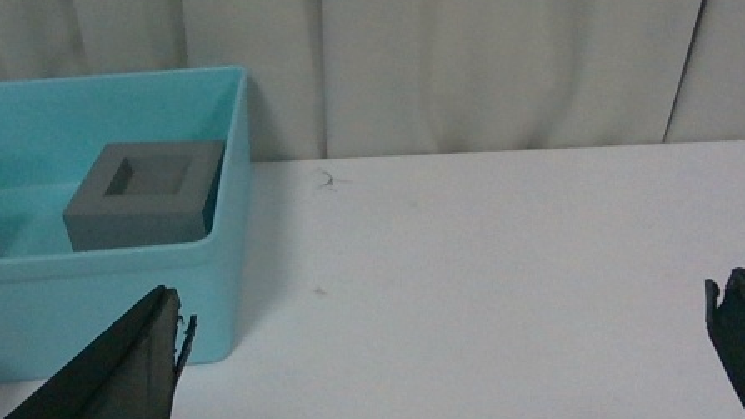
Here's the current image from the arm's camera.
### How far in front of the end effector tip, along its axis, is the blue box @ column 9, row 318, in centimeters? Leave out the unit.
20

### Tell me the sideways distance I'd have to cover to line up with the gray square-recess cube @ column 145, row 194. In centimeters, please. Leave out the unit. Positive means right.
-16

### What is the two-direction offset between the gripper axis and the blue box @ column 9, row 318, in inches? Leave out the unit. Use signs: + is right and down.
-8, 8

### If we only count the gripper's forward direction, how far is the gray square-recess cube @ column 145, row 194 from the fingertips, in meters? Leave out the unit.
0.30

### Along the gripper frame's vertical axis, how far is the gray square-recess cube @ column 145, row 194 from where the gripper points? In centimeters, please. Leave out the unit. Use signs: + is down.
19

